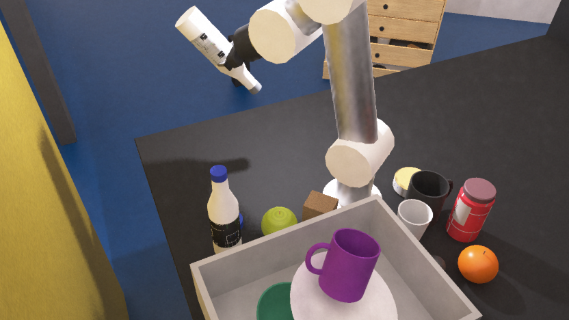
[request] How much depth separates the cup located at (x=415, y=215) from pixel (x=501, y=187)?
[reply] 5.6 inches
[request] I need to know: is the jar located at (x=470, y=209) over 59 inches from the camera? (Y/N)
[reply] N
[request] What's the distance between the mug located at (x=430, y=188) and the cup located at (x=415, y=215)?
[reply] 3.9 inches
[request] Estimate the true distance between the jar located at (x=470, y=209) and pixel (x=390, y=197).
[reply] 8.3 inches
